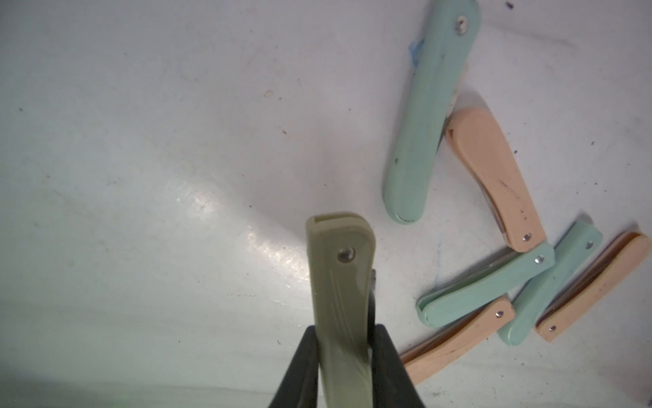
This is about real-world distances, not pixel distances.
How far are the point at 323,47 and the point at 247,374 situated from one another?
0.178 m

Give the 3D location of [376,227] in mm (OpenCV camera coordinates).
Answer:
(23, 12, 128)

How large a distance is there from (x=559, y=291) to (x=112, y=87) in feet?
0.952

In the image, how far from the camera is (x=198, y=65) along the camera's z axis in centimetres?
9.0

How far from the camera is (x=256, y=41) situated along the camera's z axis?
0.297ft

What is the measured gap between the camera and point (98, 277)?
0.359 ft

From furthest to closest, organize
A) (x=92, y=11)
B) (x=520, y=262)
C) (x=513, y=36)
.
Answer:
(x=520, y=262) → (x=513, y=36) → (x=92, y=11)

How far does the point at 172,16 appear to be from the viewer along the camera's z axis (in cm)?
8.4

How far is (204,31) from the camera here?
87 millimetres

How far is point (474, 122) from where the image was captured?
0.358 feet

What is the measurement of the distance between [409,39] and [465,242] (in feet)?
0.363

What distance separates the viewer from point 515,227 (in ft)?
0.442

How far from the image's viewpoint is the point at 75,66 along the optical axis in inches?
3.28

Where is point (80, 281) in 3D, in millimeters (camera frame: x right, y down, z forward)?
(-121, 34, 108)

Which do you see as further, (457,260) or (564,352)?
(564,352)

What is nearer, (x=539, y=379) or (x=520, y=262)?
(x=520, y=262)

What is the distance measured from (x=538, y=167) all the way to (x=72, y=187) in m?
0.233
